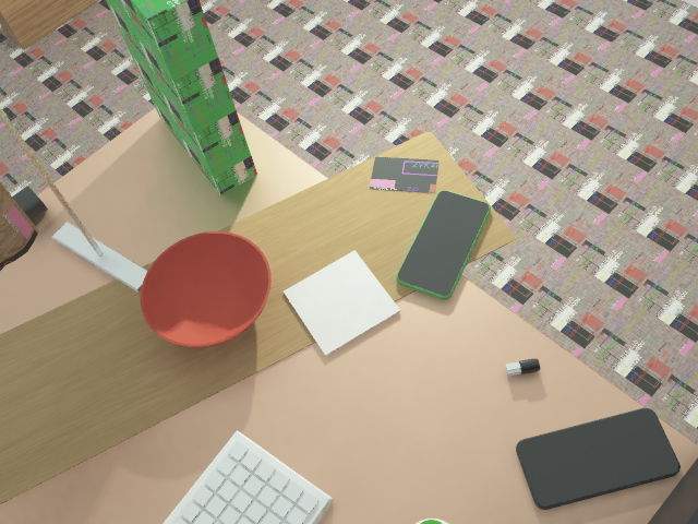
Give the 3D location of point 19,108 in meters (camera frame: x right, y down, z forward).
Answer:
(-0.908, -0.422, 2.090)

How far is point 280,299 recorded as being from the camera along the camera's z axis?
0.917 m

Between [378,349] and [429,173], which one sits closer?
[378,349]

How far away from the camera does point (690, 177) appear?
172.4 centimetres

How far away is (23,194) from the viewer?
3.322 feet

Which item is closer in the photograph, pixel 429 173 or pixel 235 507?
pixel 235 507

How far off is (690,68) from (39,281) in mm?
1637

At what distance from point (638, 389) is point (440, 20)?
3.759 feet

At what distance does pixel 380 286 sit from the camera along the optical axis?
90.8 centimetres

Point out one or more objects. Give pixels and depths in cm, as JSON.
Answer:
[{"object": "phone", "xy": [443, 245], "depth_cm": 92.3}, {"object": "card", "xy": [405, 175], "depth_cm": 99.7}, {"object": "bowl", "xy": [205, 289], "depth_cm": 93.2}]

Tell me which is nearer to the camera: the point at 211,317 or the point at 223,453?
the point at 223,453

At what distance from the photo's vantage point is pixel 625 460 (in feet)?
2.508

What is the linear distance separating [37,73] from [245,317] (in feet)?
5.216

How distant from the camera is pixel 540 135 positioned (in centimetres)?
183.6

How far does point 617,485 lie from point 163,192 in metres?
0.667

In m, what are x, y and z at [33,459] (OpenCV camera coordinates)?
(-0.350, 0.218, 0.842)

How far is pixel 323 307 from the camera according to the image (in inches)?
35.48

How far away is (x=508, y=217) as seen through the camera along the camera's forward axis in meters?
1.720
